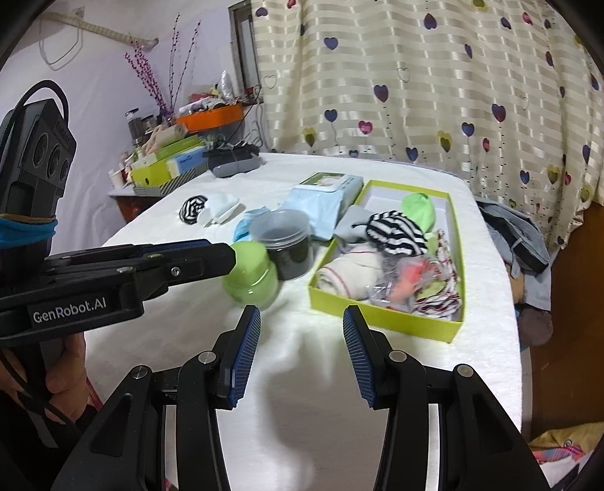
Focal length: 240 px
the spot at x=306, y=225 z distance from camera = 25.9cm.
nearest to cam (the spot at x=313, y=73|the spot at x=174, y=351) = The spot at x=174, y=351.
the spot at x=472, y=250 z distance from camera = 27.8cm.
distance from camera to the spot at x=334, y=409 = 15.1cm.
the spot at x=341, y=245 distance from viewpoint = 27.3cm.
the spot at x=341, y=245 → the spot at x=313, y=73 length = 68.4cm.
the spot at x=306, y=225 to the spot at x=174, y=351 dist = 20.1cm.
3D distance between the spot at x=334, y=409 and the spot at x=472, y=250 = 28.4cm.
